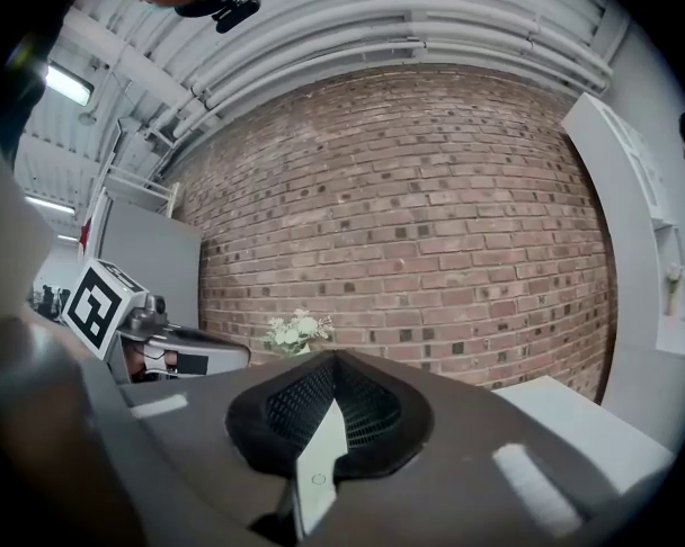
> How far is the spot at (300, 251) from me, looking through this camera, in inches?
26.0 inches
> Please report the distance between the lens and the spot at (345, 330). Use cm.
58.8 centimetres
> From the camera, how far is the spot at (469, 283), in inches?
19.6 inches
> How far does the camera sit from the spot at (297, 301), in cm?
64.5 centimetres
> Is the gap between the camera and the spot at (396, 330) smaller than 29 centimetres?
no
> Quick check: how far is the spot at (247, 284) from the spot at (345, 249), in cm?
47.7 centimetres
